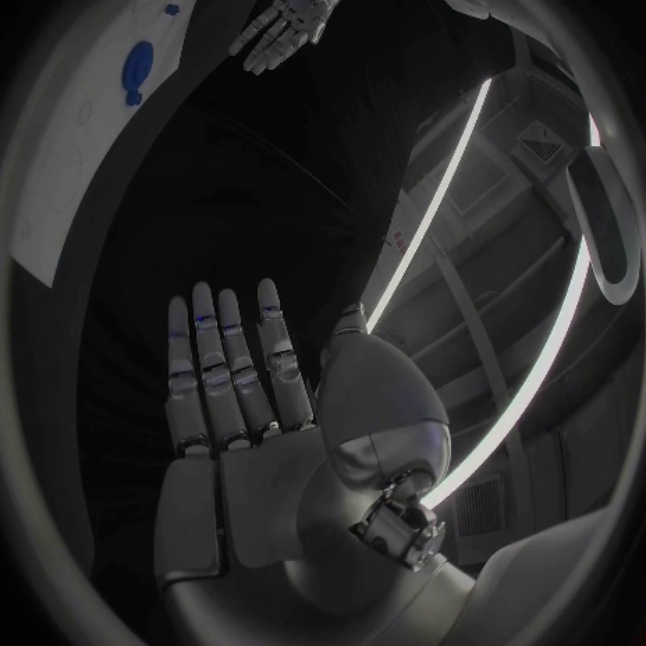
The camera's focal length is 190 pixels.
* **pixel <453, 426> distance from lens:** 65.5 inches
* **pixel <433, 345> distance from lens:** 78.6 inches
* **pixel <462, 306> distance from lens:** 71.0 inches
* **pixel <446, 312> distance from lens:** 75.4 inches
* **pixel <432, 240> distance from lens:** 81.2 inches
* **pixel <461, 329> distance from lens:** 70.0 inches
